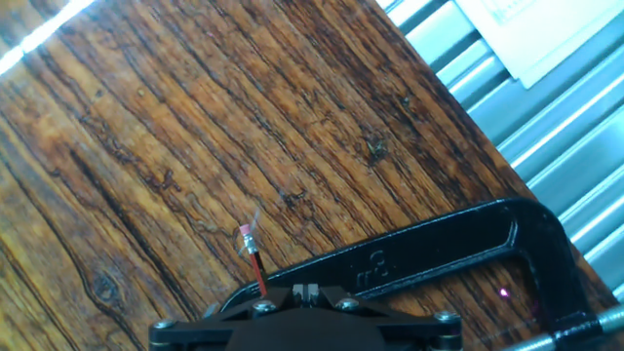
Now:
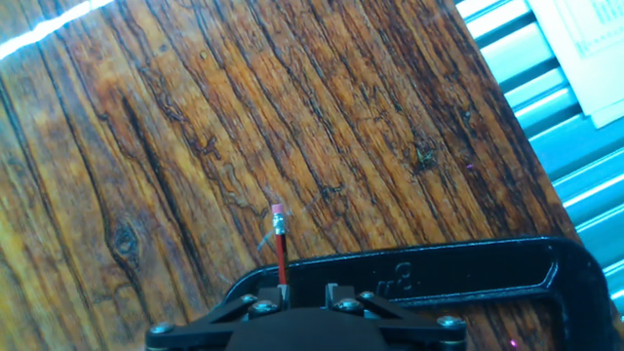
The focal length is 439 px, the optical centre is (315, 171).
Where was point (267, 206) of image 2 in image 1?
[237, 225]
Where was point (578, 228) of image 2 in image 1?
[530, 184]
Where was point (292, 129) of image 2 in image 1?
[244, 147]
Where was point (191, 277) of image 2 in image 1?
[178, 309]
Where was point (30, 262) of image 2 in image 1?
[15, 330]
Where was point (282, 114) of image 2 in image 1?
[231, 135]
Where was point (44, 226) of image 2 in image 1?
[20, 292]
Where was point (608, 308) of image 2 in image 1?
[570, 252]
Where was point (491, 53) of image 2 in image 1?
[417, 37]
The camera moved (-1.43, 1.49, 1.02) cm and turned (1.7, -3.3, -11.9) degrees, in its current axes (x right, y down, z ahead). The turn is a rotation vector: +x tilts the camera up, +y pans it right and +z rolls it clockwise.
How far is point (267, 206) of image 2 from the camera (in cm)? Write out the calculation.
Match in image 1: (237, 225)
Lens distortion: small
With the camera's turn undone = (237, 225) rotated by (-1.7, 3.3, 11.9) degrees = (252, 223)
Shift in y = 223 - 206 = 17 px
Pixels from centre = 223 - 171 = 52 px
Depth = (focal length * move down - pixels from centre * move ahead) / shift = (439 * 1.49 - 52 * 1.02) / 17 = (654.11 - 53.04) / 17 = 601.07 / 17 = 35.4 cm
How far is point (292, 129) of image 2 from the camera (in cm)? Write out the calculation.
Match in image 1: (244, 147)
Lens distortion: small
With the camera's turn undone = (244, 147) rotated by (-1.7, 3.3, 11.9) degrees = (275, 149)
Shift in y = 149 - 129 = 20 px
Pixels from centre = 149 - 171 = -22 px
Depth = (focal length * move down - pixels from centre * move ahead) / shift = (439 * 1.49 - (-22) * 1.02) / 20 = (654.11 - (-22.44)) / 20 = 676.55 / 20 = 33.8 cm
